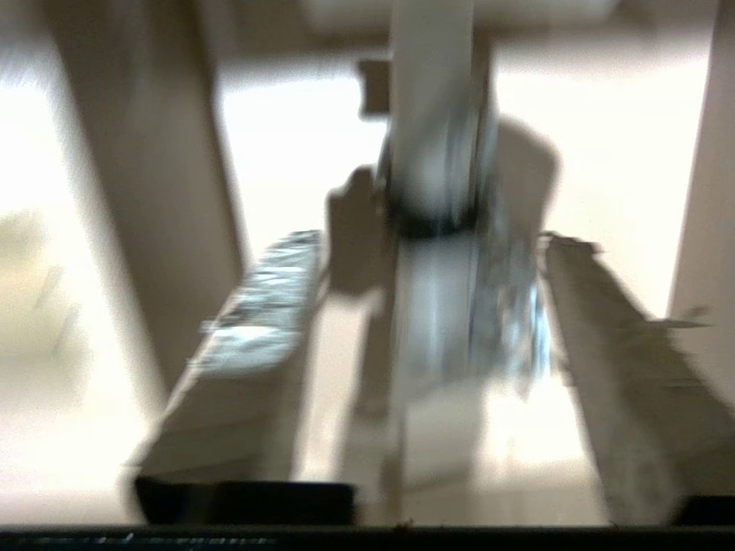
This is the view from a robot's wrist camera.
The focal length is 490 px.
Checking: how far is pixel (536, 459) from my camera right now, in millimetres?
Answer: 322
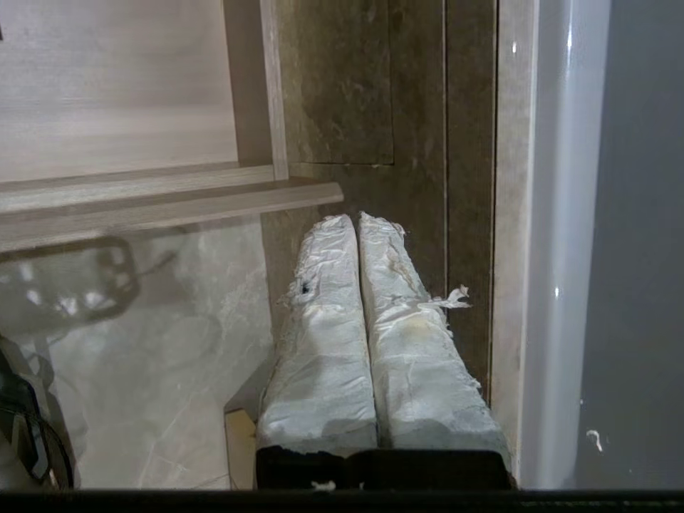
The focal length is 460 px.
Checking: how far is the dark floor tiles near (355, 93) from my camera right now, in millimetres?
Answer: 556
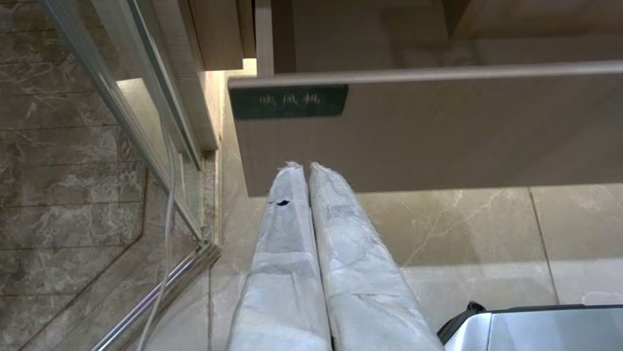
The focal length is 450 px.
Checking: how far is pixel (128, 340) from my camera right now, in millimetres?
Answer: 662
